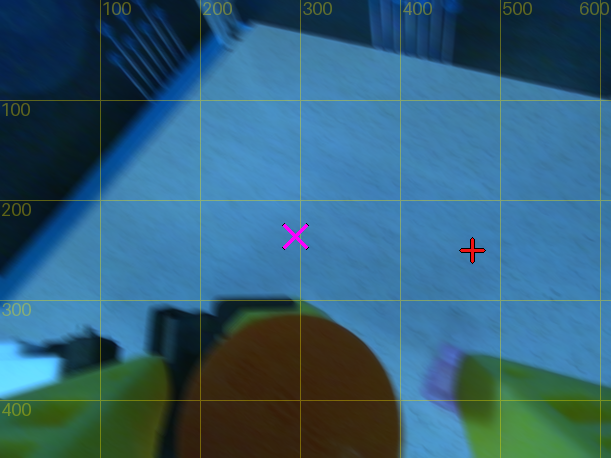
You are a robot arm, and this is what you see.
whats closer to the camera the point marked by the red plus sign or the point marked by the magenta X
The nearer one is the point marked by the red plus sign.

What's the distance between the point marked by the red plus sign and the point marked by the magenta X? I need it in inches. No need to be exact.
Looks like 8 inches.

